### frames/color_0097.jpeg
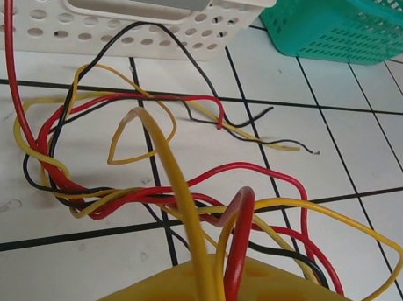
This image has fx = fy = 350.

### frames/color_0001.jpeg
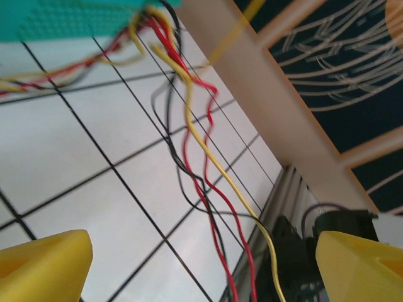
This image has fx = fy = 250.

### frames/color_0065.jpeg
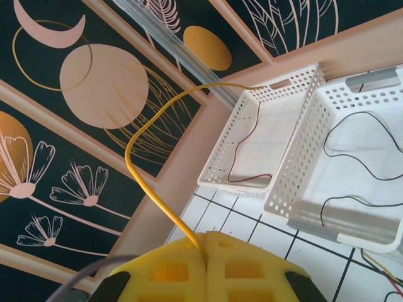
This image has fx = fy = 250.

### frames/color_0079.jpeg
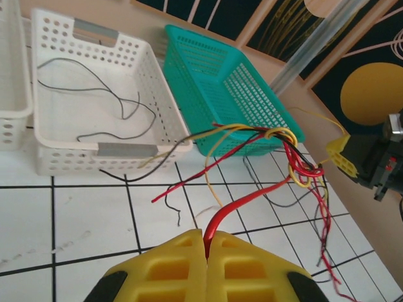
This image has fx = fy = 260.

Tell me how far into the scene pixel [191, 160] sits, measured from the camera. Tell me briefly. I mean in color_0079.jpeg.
Approximately 49.5 cm.
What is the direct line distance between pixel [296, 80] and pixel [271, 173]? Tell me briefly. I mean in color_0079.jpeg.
They're about 46.1 cm apart.
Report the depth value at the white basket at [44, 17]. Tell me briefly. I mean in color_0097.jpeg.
The camera is 20.3 cm from the white basket at [44, 17].
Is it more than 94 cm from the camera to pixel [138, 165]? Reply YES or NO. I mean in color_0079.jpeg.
NO
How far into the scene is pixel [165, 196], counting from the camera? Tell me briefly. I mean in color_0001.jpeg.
Pixel [165, 196] sits about 30.9 cm away.
